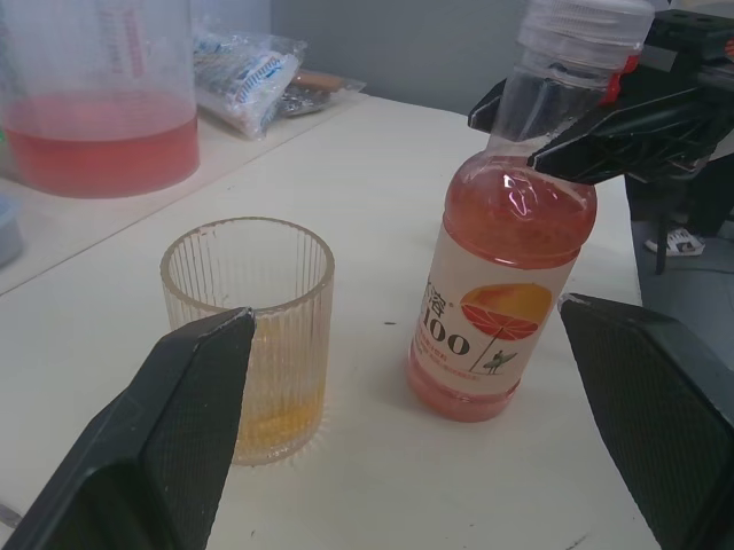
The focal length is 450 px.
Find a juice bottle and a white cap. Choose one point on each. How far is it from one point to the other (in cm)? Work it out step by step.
Juice bottle: pixel (516, 228), depth ≈ 16.9 cm
White cap: pixel (594, 33), depth ≈ 13.6 cm
Gap across the image ≈ 5.8 cm
Depth gap = 16.9 - 13.6 = 3.3 cm
Total distance = √(gap across the image² + depth gap²) = √(5.8² + 3.3²) = 6.7 cm
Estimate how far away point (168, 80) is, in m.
0.384
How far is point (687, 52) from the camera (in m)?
0.166
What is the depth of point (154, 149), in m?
0.393
